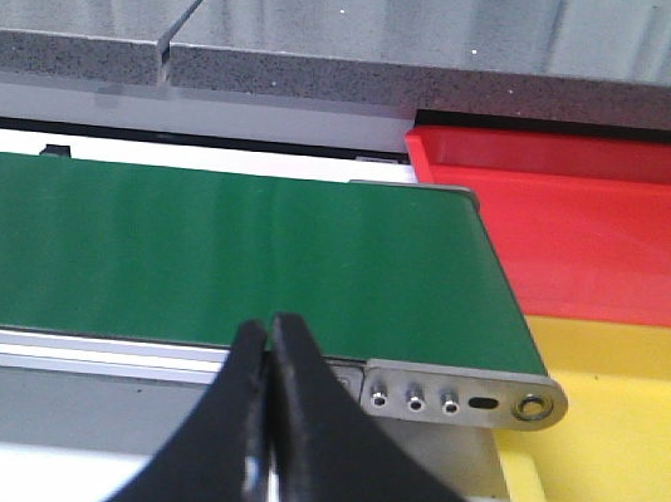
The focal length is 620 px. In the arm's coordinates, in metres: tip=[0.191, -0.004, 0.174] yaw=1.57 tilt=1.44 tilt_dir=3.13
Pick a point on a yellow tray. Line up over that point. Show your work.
Yellow tray: at (607, 412)
Spot straight below the gripper: below the picture
Error right in the picture ≈ 0.179 m
Error up in the picture ≈ 0.145 m
Picture right, in the arm's axes = (cos(yaw), sin(yaw)) = (cos(1.57), sin(1.57)) = (0.001, 1.000)
Picture up, in the arm's axes = (-sin(yaw), cos(yaw)) = (-1.000, 0.001)
Move = error right · picture right + error up · picture up = 0.179 · (0.001, 1.000) + 0.145 · (-1.000, 0.001) = (-0.145, 0.179) m
Goal = tip + move = (0.191, -0.004) + (-0.145, 0.179) = (0.046, 0.175) m
Distance to move = √((-0.145)² + 0.179²) = 0.230 m
Lined up already (within 0.02 m)? 0.230 ≥ 0.02, so no
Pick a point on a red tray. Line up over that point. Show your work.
Red tray: at (569, 218)
Spot straight below the gripper: below the picture
Error right in the picture ≈ 0.242 m
Error up in the picture ≈ 0.339 m
Picture right, in the arm's axes = (cos(yaw), sin(yaw)) = (cos(1.57), sin(1.57)) = (0.001, 1.000)
Picture up, in the arm's axes = (-sin(yaw), cos(yaw)) = (-1.000, 0.001)
Move = error right · picture right + error up · picture up = 0.242 · (0.001, 1.000) + 0.339 · (-1.000, 0.001) = (-0.339, 0.242) m
Goal = tip + move = (0.191, -0.004) + (-0.339, 0.242) = (-0.148, 0.238) m
Distance to move = √((-0.339)² + 0.242²) = 0.417 m
Lined up already (within 0.02 m)? 0.417 ≥ 0.02, so no
